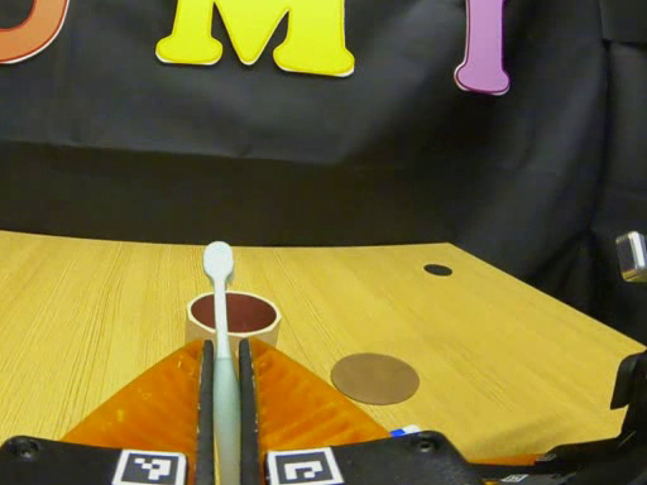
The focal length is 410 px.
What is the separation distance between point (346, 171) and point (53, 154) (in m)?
0.505

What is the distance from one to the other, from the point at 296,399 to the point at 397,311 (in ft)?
1.453

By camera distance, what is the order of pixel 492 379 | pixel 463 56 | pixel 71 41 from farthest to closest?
pixel 463 56, pixel 71 41, pixel 492 379

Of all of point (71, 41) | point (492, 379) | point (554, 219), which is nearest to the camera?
point (492, 379)

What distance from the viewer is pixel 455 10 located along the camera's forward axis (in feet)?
2.200

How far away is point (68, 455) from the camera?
64 mm

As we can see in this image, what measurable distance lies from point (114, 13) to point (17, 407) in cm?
65.9

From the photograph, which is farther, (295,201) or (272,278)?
(295,201)

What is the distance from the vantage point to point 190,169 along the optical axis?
0.613 meters

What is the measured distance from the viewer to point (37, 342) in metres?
0.326

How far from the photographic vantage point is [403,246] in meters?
0.802

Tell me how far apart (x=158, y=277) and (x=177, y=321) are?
0.409 ft

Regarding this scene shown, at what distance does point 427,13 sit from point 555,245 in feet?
2.103

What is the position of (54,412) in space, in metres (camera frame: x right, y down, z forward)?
(-0.203, 0.173, 0.253)

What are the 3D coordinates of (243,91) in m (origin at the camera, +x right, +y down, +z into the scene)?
(-0.125, -0.280, 0.609)

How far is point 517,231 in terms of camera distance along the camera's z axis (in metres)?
0.843

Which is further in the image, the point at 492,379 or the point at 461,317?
the point at 461,317

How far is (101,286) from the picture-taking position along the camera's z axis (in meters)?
0.472

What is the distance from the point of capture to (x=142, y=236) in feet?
2.092

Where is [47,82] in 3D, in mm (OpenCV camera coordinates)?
(-437, -285, 489)

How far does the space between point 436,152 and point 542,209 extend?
0.309 meters

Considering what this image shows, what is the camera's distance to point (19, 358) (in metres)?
0.295

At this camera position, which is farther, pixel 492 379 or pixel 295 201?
pixel 295 201
